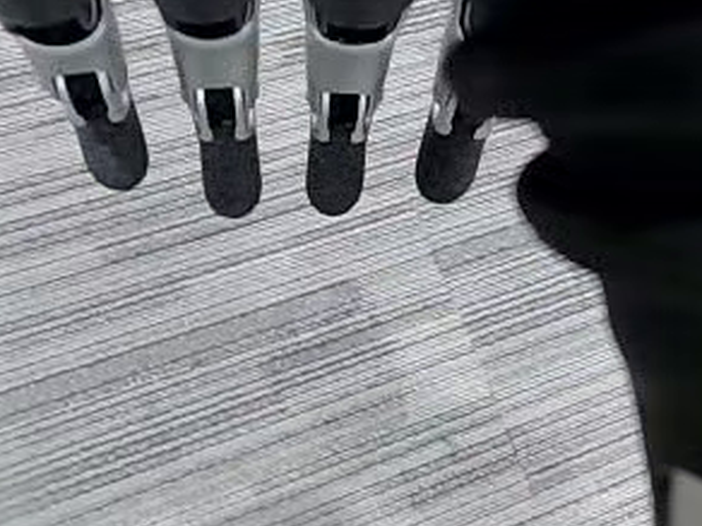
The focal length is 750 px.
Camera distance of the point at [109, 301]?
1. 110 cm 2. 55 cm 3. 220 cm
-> 2. 55 cm
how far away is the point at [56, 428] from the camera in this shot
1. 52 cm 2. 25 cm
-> 1. 52 cm
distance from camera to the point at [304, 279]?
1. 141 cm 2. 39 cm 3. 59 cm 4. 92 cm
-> 3. 59 cm
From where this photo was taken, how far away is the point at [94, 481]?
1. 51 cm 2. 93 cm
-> 1. 51 cm
